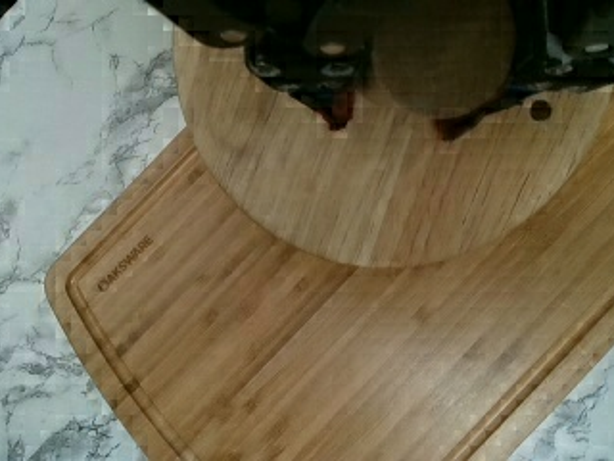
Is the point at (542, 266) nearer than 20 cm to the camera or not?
No.
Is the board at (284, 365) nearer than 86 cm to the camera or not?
Yes.
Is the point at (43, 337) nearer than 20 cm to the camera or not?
No.
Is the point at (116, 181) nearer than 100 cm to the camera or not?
Yes.
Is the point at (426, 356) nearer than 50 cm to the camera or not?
Yes.
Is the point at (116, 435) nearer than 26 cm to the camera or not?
No.
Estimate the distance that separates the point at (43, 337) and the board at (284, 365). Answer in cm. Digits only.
19
